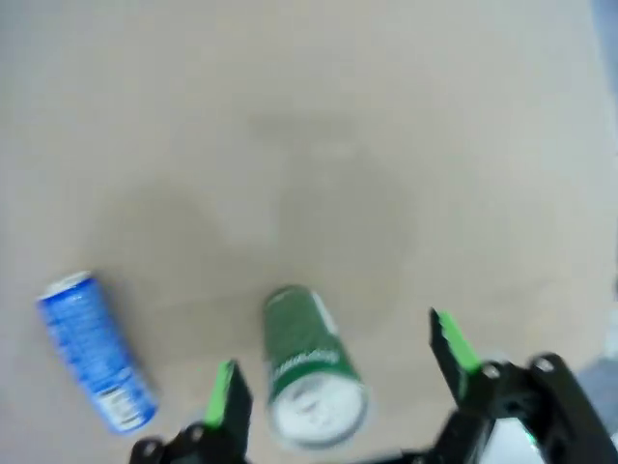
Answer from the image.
A string stretched from pixel (300, 266) to pixel (53, 126) would measure 24.1 centimetres.
The z-distance from the camera to pixel (300, 266) is 28.3 centimetres.
Of pixel (254, 430) and pixel (474, 432), the one in front from the camera's view is pixel (474, 432).
Pixel (53, 126) appears at a camera distance of 22.3 centimetres.
